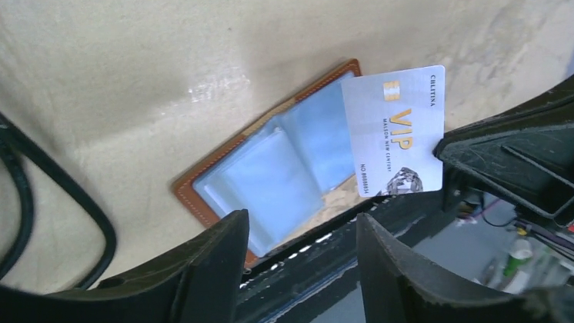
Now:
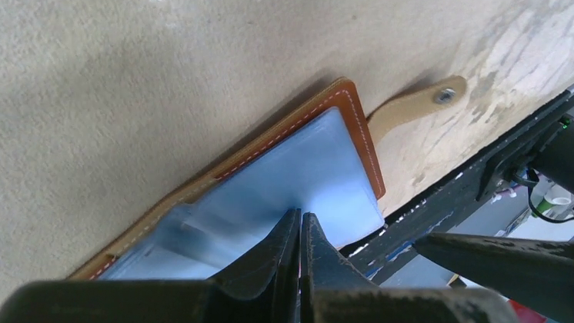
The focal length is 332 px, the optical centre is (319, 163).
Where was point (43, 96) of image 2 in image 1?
[251, 31]
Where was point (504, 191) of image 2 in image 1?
[466, 218]
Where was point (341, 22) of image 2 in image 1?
[354, 34]
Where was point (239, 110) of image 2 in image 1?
[309, 65]
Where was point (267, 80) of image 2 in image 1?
[322, 53]
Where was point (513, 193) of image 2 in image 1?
[474, 220]
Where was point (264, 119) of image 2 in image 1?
[317, 74]
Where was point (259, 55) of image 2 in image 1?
[321, 39]
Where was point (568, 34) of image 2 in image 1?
[480, 82]
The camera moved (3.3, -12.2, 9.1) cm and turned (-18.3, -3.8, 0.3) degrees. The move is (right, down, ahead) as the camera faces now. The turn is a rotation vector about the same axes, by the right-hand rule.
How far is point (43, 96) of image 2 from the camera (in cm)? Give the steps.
In image 1: (251, 31)
Lens distortion: small
Corrected for the turn = (251, 31) rotated by (18.3, 3.8, -0.3) degrees = (261, -112)
Shift in x = 261 - 43 = 218 px
Pixels from centre = 261 - 319 = -58 px
Depth = (focal length * move right - pixels from centre * move ahead) / shift = (332 * 3.3 - (-58) * 9.1) / 218 = (1095.6 - (-527.8)) / 218 = 1623.4 / 218 = 7.4 cm
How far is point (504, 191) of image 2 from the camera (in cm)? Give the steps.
In image 1: (466, 218)
Lens distortion: small
Corrected for the turn = (466, 218) rotated by (18.3, 3.8, -0.3) degrees = (493, 110)
Shift in y = 110 - 191 = -81 px
Pixels from centre = 110 - 163 = -53 px
Depth = (focal length * move down - pixels from centre * move ahead) / shift = (332 * (-12.2) - (-53) * 9.1) / (-81) = (-4050.4 - (-482.3)) / (-81) = -3568.1 / (-81) = 44.1 cm
